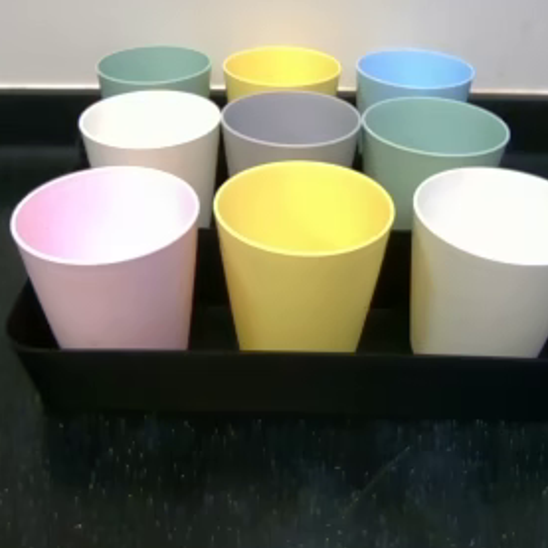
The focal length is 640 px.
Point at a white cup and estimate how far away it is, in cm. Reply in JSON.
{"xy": [505, 230], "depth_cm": 29.8}
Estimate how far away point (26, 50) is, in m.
0.478
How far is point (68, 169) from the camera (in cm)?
48.6
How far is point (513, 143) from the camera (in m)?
0.493
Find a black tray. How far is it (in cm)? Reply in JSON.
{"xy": [206, 378], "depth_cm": 27.2}
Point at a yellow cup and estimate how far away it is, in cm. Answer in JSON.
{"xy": [303, 214], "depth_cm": 30.5}
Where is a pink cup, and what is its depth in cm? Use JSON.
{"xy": [101, 220], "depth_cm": 29.3}
